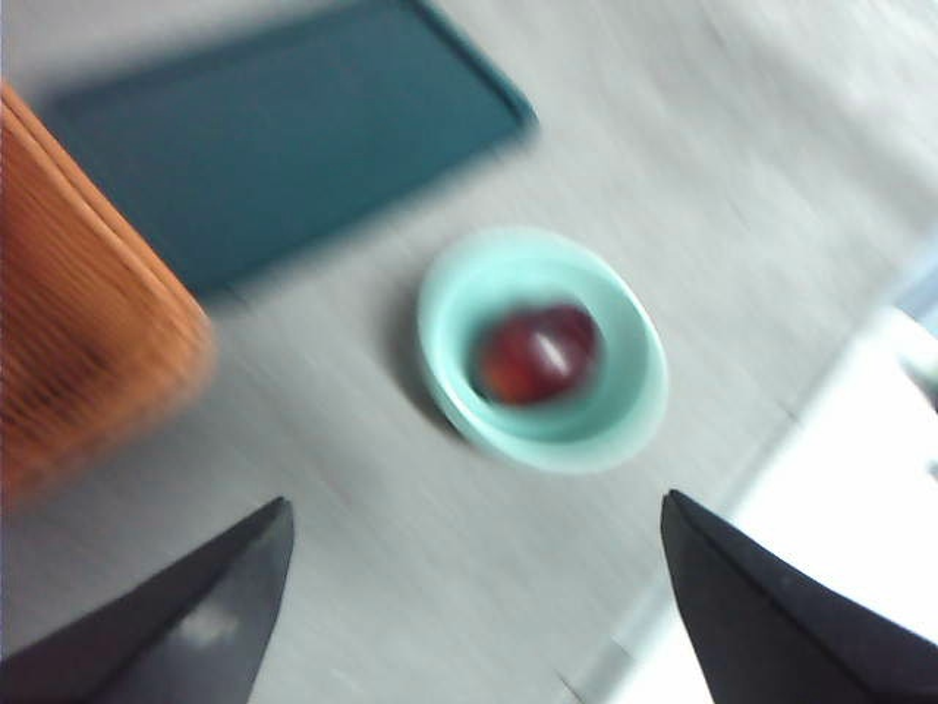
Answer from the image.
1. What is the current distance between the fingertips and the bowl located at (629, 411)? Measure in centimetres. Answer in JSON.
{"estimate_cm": 21.1}
